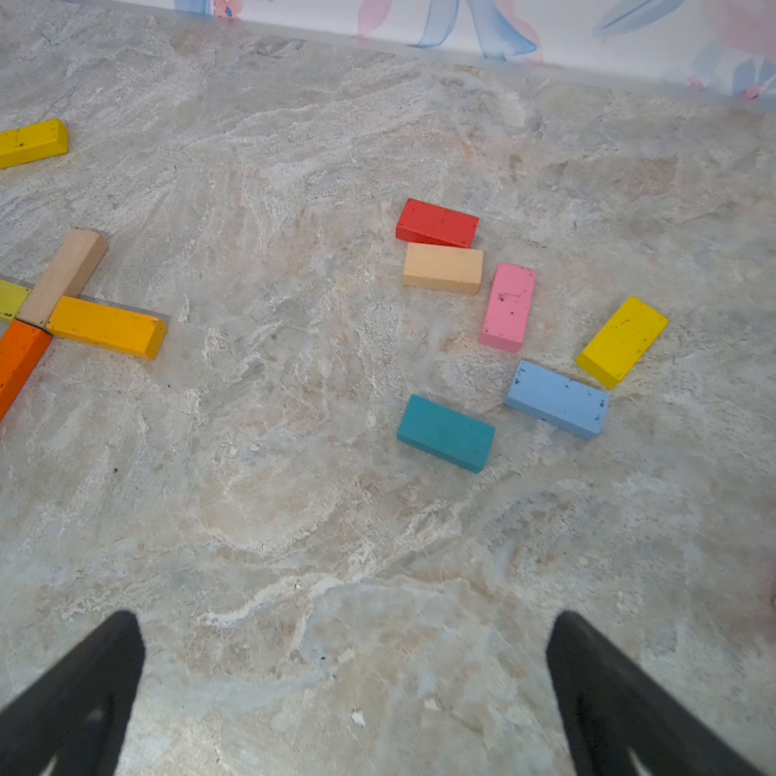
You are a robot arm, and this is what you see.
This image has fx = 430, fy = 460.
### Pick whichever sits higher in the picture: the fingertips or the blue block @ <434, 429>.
the blue block @ <434, 429>

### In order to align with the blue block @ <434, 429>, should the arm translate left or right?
right

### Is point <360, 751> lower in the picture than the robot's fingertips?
yes

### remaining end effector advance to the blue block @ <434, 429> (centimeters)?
~19.0 cm

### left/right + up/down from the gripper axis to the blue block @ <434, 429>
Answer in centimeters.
right 5.5 cm; down 6.7 cm

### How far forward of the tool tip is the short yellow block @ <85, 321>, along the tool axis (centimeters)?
~26.4 cm

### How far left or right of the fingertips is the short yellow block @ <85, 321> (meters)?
left 0.210 m

